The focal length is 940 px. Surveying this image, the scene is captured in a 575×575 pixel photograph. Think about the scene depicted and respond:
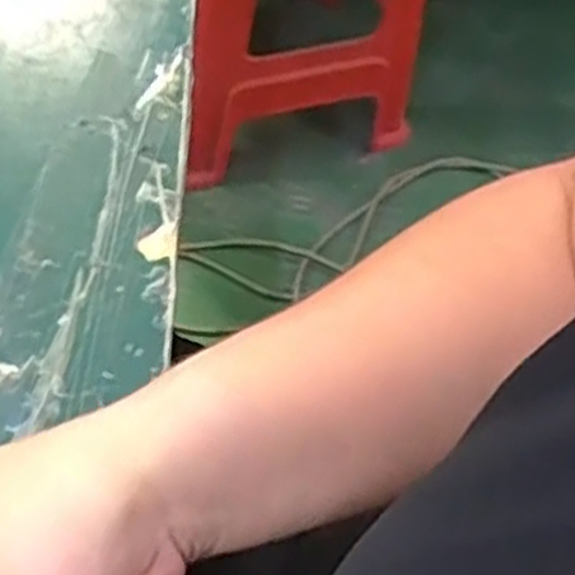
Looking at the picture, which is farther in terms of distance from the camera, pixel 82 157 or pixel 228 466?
pixel 82 157

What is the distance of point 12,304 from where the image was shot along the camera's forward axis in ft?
1.156

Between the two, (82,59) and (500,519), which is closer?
(500,519)

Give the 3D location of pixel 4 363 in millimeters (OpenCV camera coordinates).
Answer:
(-104, 28, 336)

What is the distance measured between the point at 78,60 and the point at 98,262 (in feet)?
0.357

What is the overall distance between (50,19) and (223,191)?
2.845 ft

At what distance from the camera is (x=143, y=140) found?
1.328 ft

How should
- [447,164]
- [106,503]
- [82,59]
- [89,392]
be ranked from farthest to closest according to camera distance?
[447,164]
[82,59]
[89,392]
[106,503]

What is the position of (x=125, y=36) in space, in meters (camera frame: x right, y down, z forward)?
(-0.075, -0.116, 0.437)

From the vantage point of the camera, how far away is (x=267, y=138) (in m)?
1.379

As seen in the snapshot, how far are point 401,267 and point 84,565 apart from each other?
0.154m

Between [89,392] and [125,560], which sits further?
[89,392]

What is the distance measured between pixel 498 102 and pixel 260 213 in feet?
1.789

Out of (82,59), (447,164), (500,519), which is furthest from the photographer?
(447,164)

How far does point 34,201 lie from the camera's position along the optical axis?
379mm

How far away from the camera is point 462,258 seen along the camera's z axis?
1.048 ft

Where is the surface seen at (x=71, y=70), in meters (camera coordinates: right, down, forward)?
(-0.096, -0.097, 0.418)

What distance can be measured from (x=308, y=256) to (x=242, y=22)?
31.8 cm

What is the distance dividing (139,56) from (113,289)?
0.128m

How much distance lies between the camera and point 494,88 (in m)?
1.644

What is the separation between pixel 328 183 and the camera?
147.8cm

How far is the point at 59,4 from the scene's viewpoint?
1.447ft

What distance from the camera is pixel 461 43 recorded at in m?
1.631
